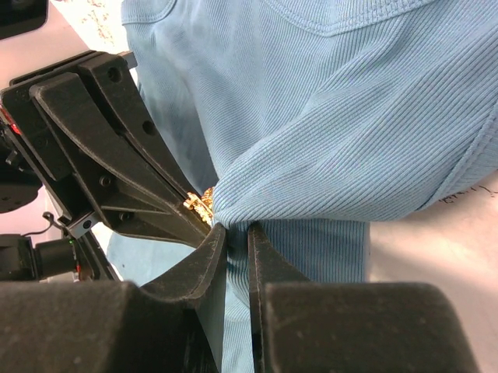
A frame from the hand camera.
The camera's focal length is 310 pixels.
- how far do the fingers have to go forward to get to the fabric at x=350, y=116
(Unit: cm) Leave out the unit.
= 2.2
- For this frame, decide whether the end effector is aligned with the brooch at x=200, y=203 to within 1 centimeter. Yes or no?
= No.
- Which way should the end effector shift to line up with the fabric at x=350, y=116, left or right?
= right
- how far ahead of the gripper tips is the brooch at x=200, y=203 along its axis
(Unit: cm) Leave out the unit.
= 2.1
